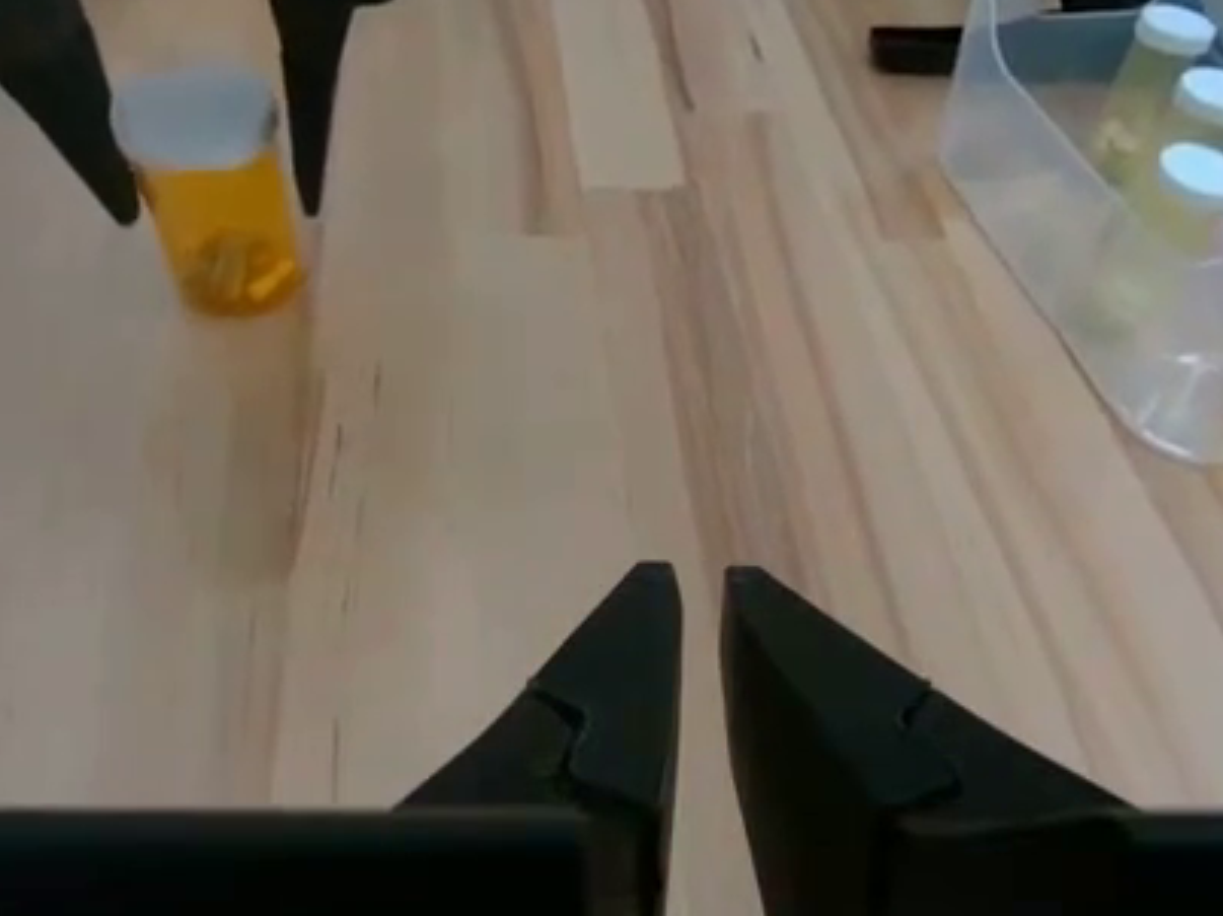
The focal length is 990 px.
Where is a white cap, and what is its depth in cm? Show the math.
Position in the image: (1175, 28)
Edges: (1138, 18), (1207, 41)
Size in pixels = √((1207 − 1138)² + (41 − 18)²) = 73 px
Actual size ≈ 2.6 cm
Distance = focal length × actual size / size in pixels = 990 × 2.6 / 73 = 35.3 cm
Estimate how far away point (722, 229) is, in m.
0.367
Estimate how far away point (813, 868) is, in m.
0.078
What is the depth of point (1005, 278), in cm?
36.5
